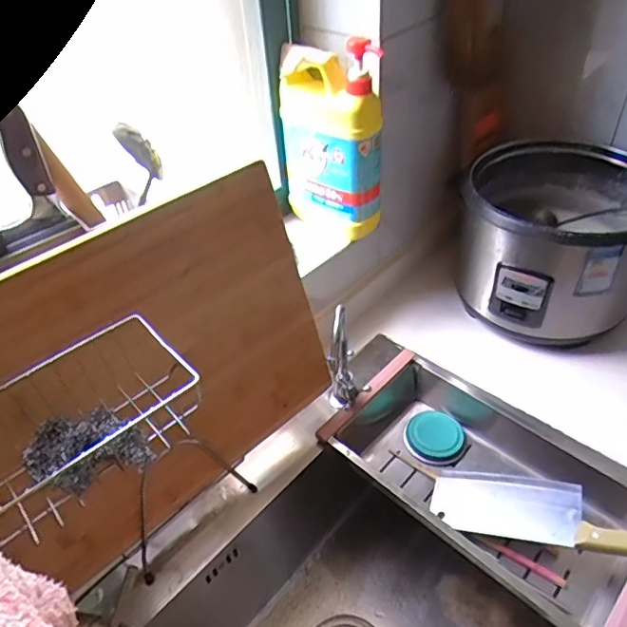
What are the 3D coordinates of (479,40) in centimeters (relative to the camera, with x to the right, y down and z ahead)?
(21.2, -35.0, 69.5)

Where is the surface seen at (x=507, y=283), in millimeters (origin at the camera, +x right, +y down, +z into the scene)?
(266, -41, 744)

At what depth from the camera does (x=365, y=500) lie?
806 millimetres

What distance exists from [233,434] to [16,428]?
0.243 m

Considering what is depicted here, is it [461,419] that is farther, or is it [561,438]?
[461,419]

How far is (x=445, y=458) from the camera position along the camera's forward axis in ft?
2.397

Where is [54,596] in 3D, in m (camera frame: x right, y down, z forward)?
(-0.141, 0.154, 0.295)

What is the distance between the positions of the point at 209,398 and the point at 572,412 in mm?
490

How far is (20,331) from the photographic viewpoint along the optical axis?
46.0 cm

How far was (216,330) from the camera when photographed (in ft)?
1.933

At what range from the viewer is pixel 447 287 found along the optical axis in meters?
0.864

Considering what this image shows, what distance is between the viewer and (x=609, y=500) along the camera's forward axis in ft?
2.159

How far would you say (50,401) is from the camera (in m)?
0.453

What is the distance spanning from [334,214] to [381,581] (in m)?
0.526

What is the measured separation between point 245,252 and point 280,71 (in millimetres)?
293

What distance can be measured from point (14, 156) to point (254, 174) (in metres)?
0.216

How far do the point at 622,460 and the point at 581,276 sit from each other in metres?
0.250

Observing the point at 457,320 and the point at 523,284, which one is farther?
the point at 457,320

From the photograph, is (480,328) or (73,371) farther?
(480,328)

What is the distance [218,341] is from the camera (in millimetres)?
595

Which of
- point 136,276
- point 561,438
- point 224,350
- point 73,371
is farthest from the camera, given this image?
point 561,438

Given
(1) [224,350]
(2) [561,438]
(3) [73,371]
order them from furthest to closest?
(2) [561,438] > (1) [224,350] > (3) [73,371]

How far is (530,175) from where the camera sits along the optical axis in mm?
881
